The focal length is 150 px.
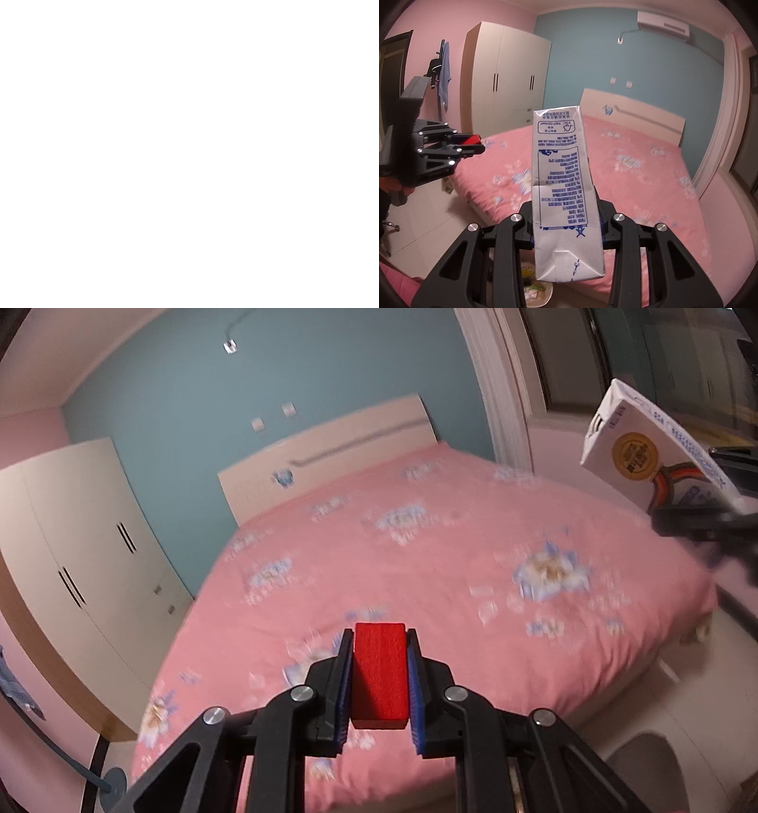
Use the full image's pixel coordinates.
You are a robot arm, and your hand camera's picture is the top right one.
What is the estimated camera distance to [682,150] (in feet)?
5.83

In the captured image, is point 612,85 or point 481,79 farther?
point 612,85

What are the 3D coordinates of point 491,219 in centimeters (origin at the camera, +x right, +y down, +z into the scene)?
(-33.2, 28.3, 53.0)

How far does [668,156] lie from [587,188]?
1.80m

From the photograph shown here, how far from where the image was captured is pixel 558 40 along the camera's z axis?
89.72 inches

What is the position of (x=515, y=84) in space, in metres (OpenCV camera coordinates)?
(-0.878, -1.200, 2.146)

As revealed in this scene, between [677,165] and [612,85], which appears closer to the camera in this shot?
[677,165]

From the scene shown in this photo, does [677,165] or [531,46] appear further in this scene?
[531,46]

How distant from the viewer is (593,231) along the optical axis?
0.07 metres

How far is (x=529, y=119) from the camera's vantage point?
9.162 ft

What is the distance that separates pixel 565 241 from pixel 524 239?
0.073ft

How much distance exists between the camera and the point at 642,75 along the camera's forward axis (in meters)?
1.81

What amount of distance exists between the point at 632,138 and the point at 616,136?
259 mm

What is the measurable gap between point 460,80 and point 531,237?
8.902ft

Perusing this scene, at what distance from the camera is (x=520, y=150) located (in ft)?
3.36

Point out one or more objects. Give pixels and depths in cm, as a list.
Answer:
- red block [472, 140]: 20.4 cm
- white milk carton [561, 180]: 8.4 cm
- cream wardrobe [507, 78]: 195.8 cm

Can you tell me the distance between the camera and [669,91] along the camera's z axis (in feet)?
5.42

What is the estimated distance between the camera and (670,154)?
1487mm
